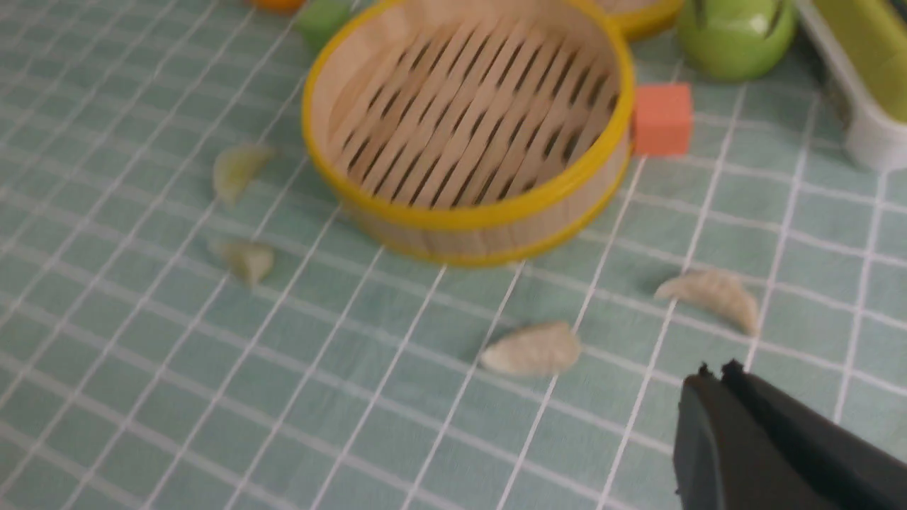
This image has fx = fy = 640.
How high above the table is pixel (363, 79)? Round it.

4 centimeters

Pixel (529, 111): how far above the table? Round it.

3 centimeters

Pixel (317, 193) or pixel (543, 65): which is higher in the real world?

pixel (543, 65)

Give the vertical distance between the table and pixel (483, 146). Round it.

3 centimeters

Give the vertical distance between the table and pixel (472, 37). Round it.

3 centimeters

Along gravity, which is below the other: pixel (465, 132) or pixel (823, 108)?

pixel (823, 108)

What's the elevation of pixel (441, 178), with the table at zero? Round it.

3 centimeters

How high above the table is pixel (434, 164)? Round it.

3 centimeters

